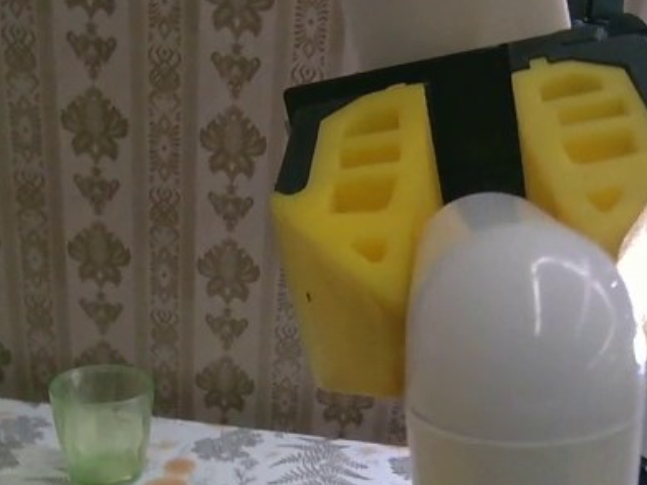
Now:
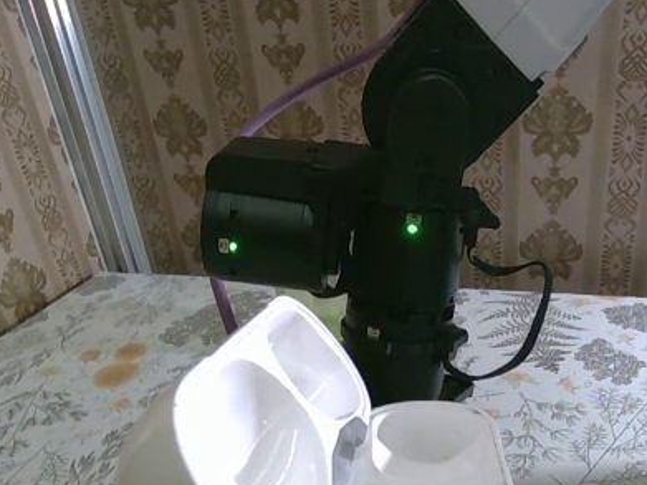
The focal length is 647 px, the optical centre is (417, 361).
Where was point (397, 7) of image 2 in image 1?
[217, 165]
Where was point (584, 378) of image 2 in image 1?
out of view
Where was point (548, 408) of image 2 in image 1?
out of view
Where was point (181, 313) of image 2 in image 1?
out of view
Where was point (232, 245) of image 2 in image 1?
moved
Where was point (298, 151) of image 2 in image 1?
moved
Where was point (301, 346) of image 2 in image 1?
moved
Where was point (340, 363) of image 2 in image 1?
moved
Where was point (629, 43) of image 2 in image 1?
hidden
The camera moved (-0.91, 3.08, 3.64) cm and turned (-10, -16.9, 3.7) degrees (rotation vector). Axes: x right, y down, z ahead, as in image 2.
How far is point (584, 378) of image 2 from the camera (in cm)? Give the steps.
In image 1: out of view, so can't triangulate
Depth ~ 53.3 cm
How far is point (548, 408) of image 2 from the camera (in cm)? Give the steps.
In image 1: out of view, so can't triangulate
Depth ~ 50.2 cm
